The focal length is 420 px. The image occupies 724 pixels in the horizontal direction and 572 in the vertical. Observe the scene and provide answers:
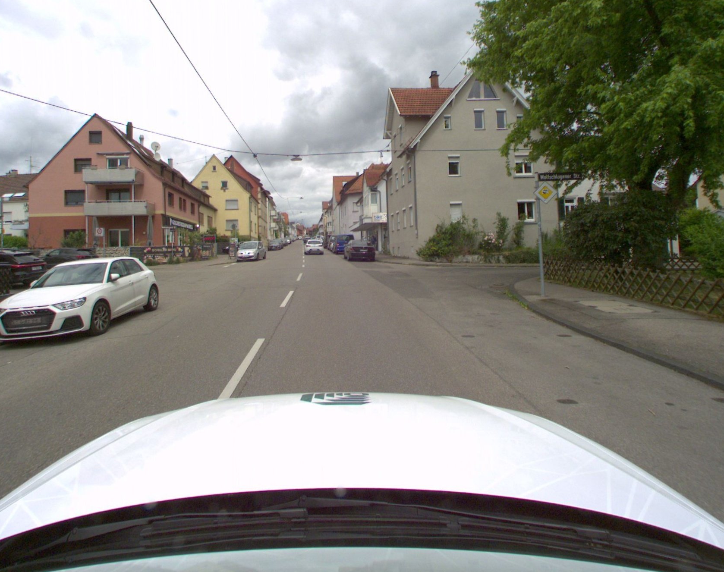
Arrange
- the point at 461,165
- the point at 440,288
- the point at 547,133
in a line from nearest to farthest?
the point at 440,288
the point at 547,133
the point at 461,165

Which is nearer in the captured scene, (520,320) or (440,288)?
(520,320)

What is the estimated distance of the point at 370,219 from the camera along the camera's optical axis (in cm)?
4034

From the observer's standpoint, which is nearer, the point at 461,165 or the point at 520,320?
the point at 520,320

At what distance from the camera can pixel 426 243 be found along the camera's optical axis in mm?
26420

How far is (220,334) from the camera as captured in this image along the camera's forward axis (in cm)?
687

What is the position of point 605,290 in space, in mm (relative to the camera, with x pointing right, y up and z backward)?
(6017, -42, -11042)

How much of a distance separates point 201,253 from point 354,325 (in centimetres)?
2790

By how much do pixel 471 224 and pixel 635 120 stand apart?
17.5 metres

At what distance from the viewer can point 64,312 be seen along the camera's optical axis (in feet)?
22.6

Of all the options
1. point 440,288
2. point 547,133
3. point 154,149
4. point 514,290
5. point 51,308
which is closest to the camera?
point 51,308

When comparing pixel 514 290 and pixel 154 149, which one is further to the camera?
pixel 154 149

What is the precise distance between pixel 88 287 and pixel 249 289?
597 centimetres

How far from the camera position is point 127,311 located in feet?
28.4

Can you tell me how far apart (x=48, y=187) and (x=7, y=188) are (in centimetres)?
2673

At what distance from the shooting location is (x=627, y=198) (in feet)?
34.1

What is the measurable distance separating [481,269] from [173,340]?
16.2 m

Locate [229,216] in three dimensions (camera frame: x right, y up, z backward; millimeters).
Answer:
(-18929, 9738, -57489)

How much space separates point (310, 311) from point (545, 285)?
754 cm

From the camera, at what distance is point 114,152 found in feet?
112

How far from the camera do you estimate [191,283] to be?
17.0 meters

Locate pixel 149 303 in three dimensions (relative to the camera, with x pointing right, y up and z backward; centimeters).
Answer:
(-515, -42, -985)

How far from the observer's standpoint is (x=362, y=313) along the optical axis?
28.4ft
